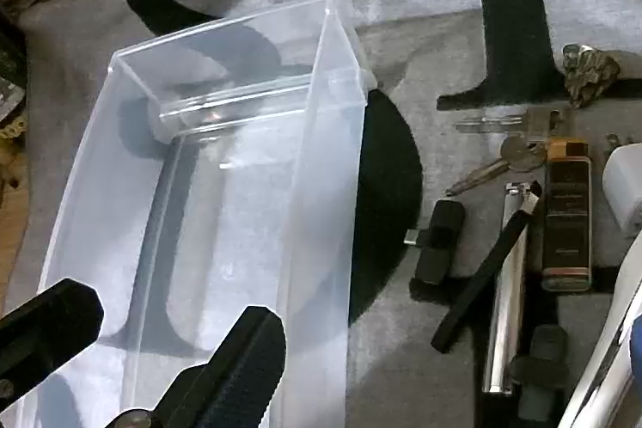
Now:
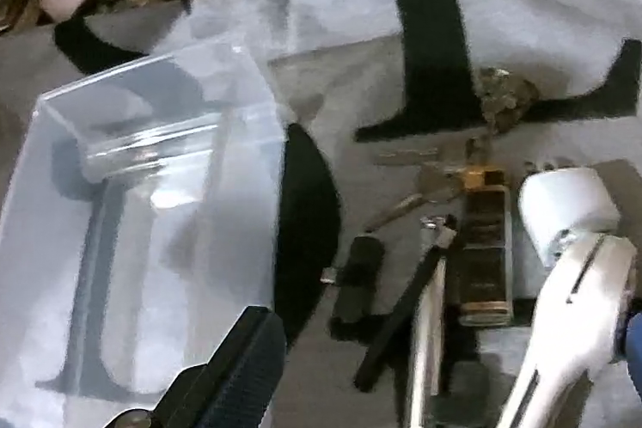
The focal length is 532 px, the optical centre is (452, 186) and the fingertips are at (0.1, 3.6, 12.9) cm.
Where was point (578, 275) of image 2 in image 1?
out of view
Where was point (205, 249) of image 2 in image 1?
[283, 208]
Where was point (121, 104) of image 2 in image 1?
[194, 65]
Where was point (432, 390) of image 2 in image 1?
[512, 352]
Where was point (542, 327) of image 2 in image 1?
[622, 295]
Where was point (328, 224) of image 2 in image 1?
[410, 188]
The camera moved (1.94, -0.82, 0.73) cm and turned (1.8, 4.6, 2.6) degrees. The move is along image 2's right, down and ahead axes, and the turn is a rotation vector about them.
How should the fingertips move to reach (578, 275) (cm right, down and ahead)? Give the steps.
In image 1: out of view, so can't triangulate
Depth ≈ 19.1 cm
Right of the camera ≈ 4.7 cm
Down from the camera ≈ 3.3 cm
Offset = (right, down, depth) - fingertips = (4.7, 3.3, 19.1) - (0.1, 3.6, 12.9) = (4.6, -0.3, 6.2) cm
Between the fingers? no
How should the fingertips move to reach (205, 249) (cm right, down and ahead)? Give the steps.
In image 1: (283, 208)
Lens distortion: too large to triangulate
Depth ≈ 20.4 cm
Right of the camera ≈ -10.3 cm
Down from the camera ≈ 2.7 cm
Offset = (right, down, depth) - fingertips = (-10.3, 2.7, 20.4) - (0.1, 3.6, 12.9) = (-10.4, -0.9, 7.5) cm
Between the fingers? no
